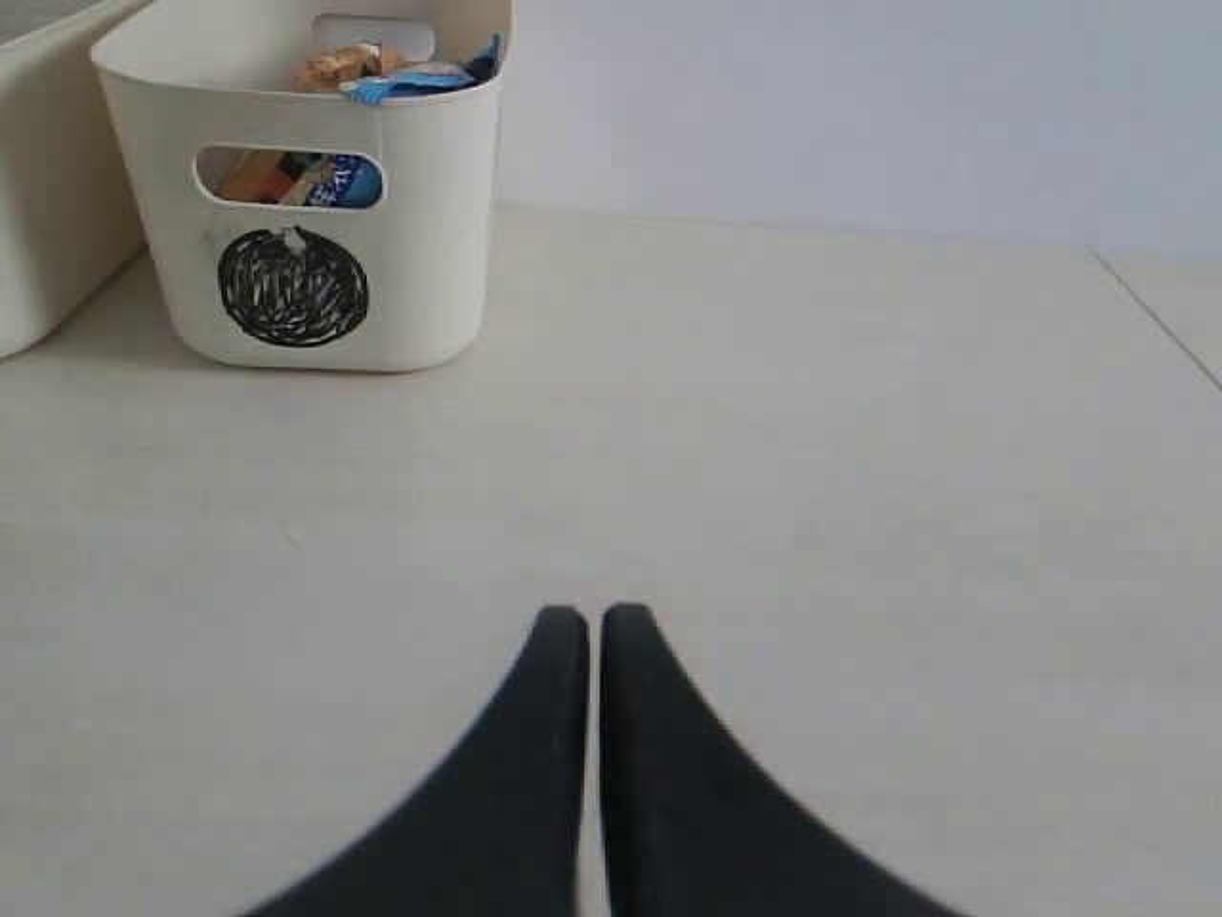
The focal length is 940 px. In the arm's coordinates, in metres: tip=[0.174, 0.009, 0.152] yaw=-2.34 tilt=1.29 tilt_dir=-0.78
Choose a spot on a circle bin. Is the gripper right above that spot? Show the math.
Circle bin: at (294, 289)
Going straight down, the gripper lands: below the picture
Gap right in the picture ≈ -0.136 m
Gap up in the picture ≈ 0.311 m
Picture right, in the arm's axes = (cos(yaw), sin(yaw)) = (cos(-2.34), sin(-2.34)) = (-0.696, -0.718)
Picture up, in the arm's axes = (-sin(yaw), cos(yaw)) = (0.718, -0.696)
Move = gap right · picture right + gap up · picture up = -0.136 · (-0.696, -0.718) + 0.311 · (0.718, -0.696) = (0.318, -0.119) m
New position = tip + move = (0.174, 0.009) + (0.318, -0.119) = (0.492, -0.110) m
Length of the move = √(0.318² + (-0.119)²) = 0.340 m
Lined up (within 0.02 m)? 0.340 ≥ 0.02, so no
